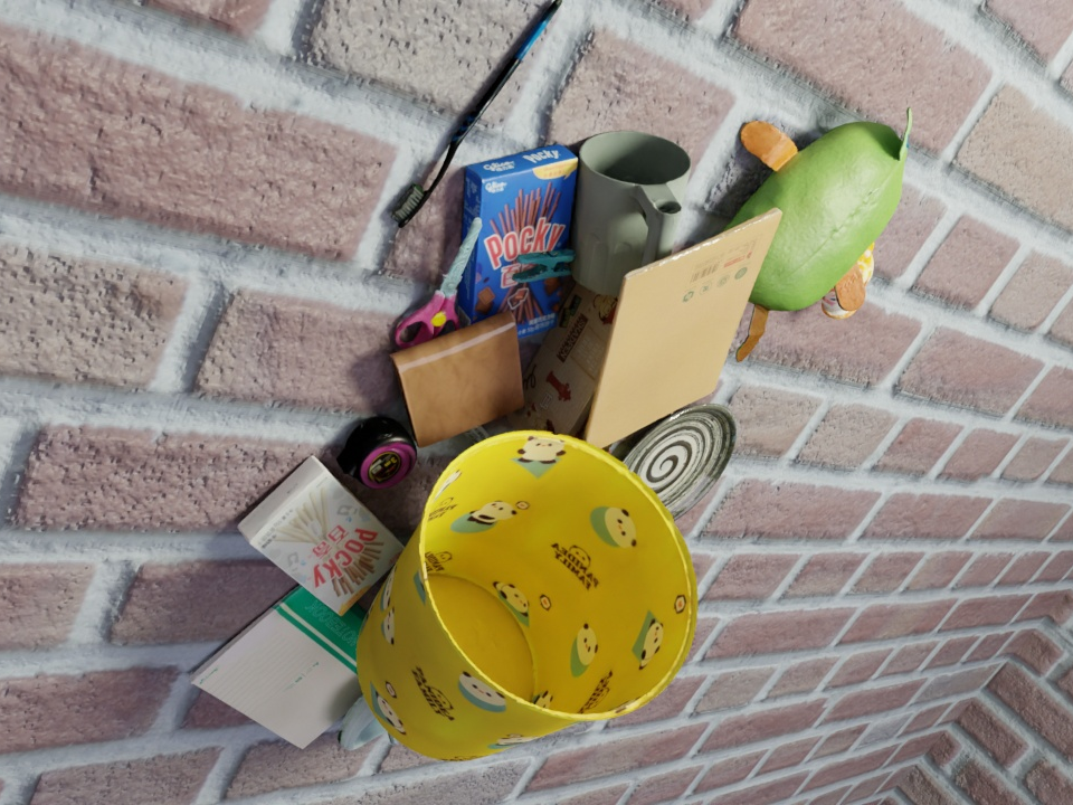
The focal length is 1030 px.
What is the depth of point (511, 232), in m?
0.784
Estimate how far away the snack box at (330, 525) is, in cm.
87.4
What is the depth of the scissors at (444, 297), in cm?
77.6
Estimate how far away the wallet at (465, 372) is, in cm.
82.7
